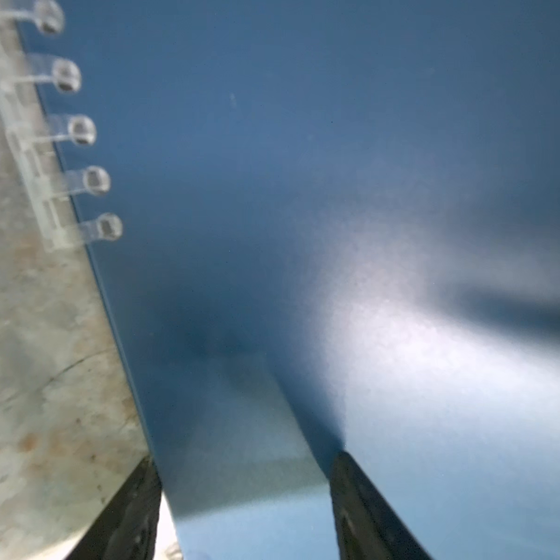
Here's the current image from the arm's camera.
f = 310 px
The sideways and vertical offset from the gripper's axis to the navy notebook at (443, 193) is 4.4 centimetres right and 7.3 centimetres up.
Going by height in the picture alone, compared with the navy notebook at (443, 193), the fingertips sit lower.
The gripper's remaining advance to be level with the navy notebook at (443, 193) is 1.0 centimetres.
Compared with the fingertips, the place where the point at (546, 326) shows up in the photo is higher.
